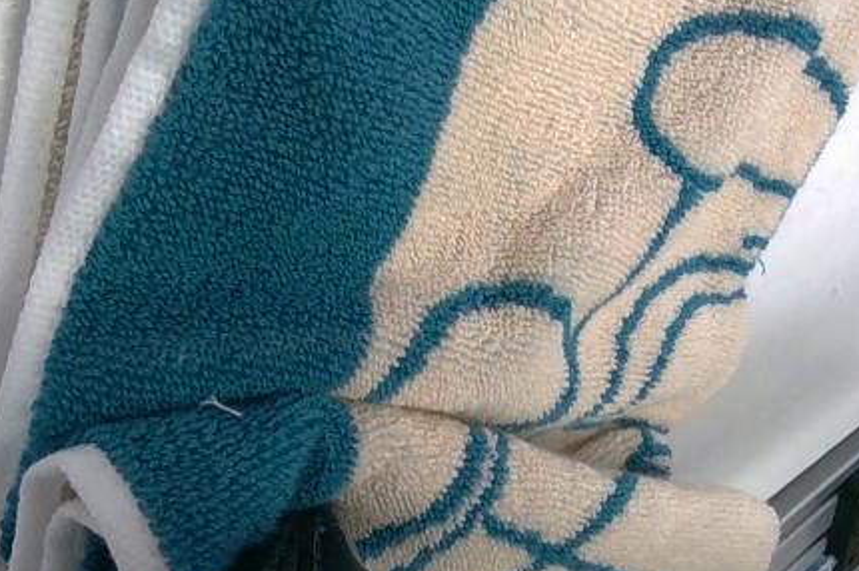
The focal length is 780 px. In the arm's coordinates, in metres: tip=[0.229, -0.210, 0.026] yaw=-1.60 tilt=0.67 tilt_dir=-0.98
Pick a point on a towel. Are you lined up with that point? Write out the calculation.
Towel: pixel (394, 196)
Spot straight below the gripper: (266, 464)
Error right in the picture ≈ 0.013 m
Error up in the picture ≈ 0.058 m
Picture right, in the arm's axes = (cos(yaw), sin(yaw)) = (cos(-1.60), sin(-1.60)) = (-0.029, -1.000)
Picture up, in the arm's axes = (-sin(yaw), cos(yaw)) = (1.000, -0.029)
Move = error right × picture right + error up × picture up = 0.013 × (-0.029, -1.000) + 0.058 × (1.000, -0.029) = (0.058, -0.015) m
New position = tip + move = (0.229, -0.210) + (0.058, -0.015) = (0.287, -0.225) m
Distance to move = √(0.058² + (-0.015)²) = 0.060 m
Lined up (within 0.02 m)? 0.060 ≥ 0.02, so no
